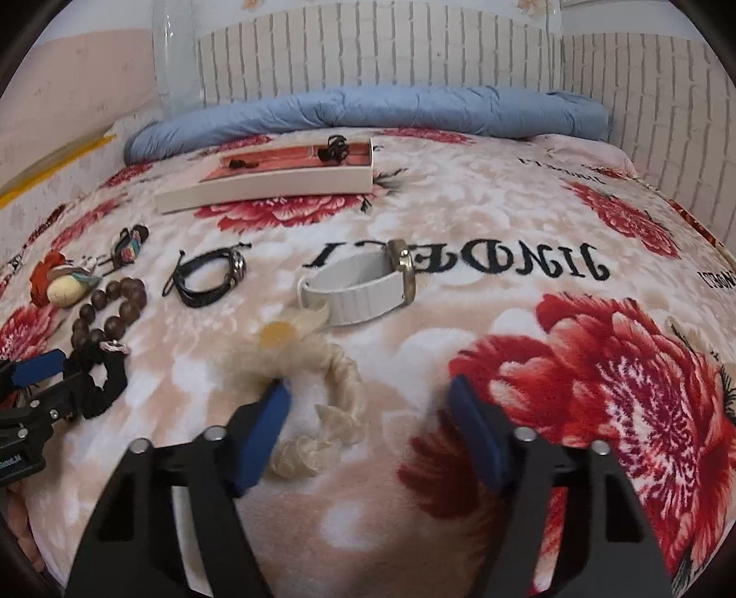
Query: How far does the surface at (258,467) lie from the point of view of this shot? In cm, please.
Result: 7.1 centimetres or so.
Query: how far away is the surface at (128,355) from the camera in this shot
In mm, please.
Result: Close to 136 millimetres.
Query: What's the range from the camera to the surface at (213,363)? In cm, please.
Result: Roughly 13.4 centimetres.
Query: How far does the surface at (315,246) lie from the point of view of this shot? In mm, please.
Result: Maybe 246 millimetres.
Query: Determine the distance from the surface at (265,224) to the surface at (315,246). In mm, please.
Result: ~82 millimetres
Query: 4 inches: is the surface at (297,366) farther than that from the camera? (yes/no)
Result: Yes
